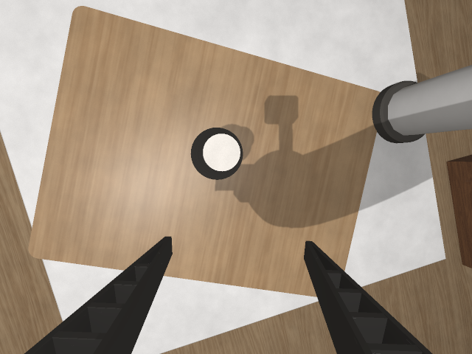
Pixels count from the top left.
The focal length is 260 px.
How far must the arm move sideways so the gripper is aligned with the bottle at column 217, row 153 (metres)? Roughly is fine. Tell me briefly.

Approximately 0.02 m left.

Where does the spot at pixel column 116, row 210 sit laterally compared with the fingertips (metres)? Roughly is fine. Tell me briefly.

Roughly 0.17 m left for the spot at pixel column 116, row 210.

How much approach distance remains between the fingertips and the bottle at column 217, row 153 (metres)? Roughly is fine. Tell me briefly.

Something like 0.09 m.

